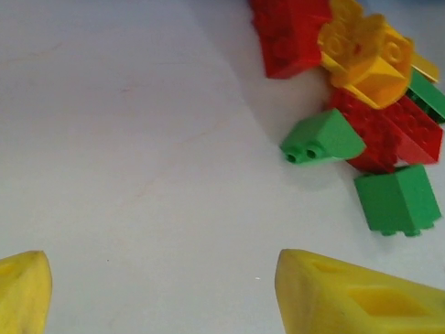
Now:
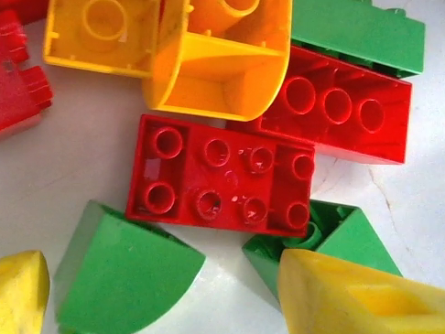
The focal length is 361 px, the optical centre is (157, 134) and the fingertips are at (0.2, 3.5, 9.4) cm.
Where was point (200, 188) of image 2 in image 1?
[357, 126]
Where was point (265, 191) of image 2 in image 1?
[381, 140]
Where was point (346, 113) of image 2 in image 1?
[415, 129]
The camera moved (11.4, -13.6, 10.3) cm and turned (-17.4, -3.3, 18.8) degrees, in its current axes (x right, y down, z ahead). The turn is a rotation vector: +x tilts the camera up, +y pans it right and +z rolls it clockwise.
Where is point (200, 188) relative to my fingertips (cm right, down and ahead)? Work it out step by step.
Match in image 1: (357, 126)
Lens distortion: small
Without the rotation = (357, 126) rotated by (17.4, 3.3, -18.8) degrees = (370, -67)
Disparity in y = -67 - 188 = -255 px
Pixels from centre = -67 - 134 = -201 px
Depth = (focal length * move down - pixels from centre * move ahead) / disparity = (361 * (-13.6) - (-201) * 10.3) / (-255) = (-4909.6 - (-2070.3)) / (-255) = -2839.3 / (-255) = 11.1 cm
Right of the camera = (x - centre x) * depth / focal length = (200 - 157) * 11.1 / 361 = 1.3 cm
Down from the camera = (y - centre y) * depth / focal length = (188 - 134) * 11.1 / 361 = 1.7 cm
Offset = (right, down, depth) - fingertips = (1.3, 1.7, 11.1) - (0.2, 3.5, 9.4) = (1.1, -1.8, 1.7) cm
If I closed now, would that point be between the fingertips? no
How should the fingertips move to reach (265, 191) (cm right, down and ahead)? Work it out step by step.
Match in image 1: (381, 140)
Lens distortion: small
Without the rotation = (381, 140) rotated by (17.4, 3.3, -18.8) degrees = (399, -60)
Disparity in y = -60 - 191 = -251 px
Pixels from centre = -60 - 134 = -194 px
Depth = (focal length * move down - pixels from centre * move ahead) / disparity = (361 * (-13.6) - (-194) * 10.3) / (-251) = (-4909.6 - (-1998.2)) / (-251) = -2911.4 / (-251) = 11.6 cm
Right of the camera = (x - centre x) * depth / focal length = (265 - 157) * 11.6 / 361 = 3.5 cm
Down from the camera = (y - centre y) * depth / focal length = (191 - 134) * 11.6 / 361 = 1.8 cm
Offset = (right, down, depth) - fingertips = (3.5, 1.8, 11.6) - (0.2, 3.5, 9.4) = (3.3, -1.7, 2.2) cm
If I closed now, would that point be between the fingertips? no
